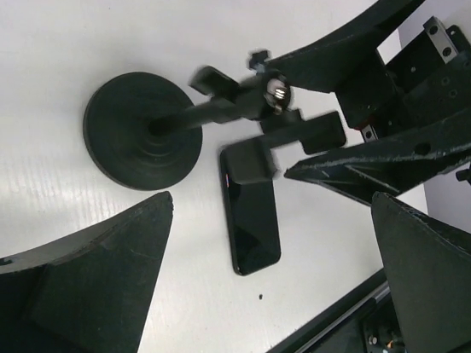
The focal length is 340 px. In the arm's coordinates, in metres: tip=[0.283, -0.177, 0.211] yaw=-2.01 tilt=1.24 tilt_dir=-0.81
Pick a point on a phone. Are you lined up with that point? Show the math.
Phone: at (249, 203)
Spot straight below the gripper: (106, 212)
Error right in the image ≈ 0.155 m
Error up in the image ≈ 0.015 m
Image right, in the arm's axes = (cos(yaw), sin(yaw)) = (cos(-2.01), sin(-2.01)) = (-0.425, -0.905)
Image up, in the arm's axes = (-sin(yaw), cos(yaw)) = (0.905, -0.425)
Move = error right * image right + error up * image up = 0.155 * (-0.425, -0.905) + 0.015 * (0.905, -0.425) = (-0.052, -0.147) m
Target = tip + move = (0.283, -0.177) + (-0.052, -0.147) = (0.231, -0.324) m
Length of the move = sqrt((-0.052)^2 + (-0.147)^2) = 0.156 m
Lined up (within 0.02 m)? 0.156 >= 0.02, so no
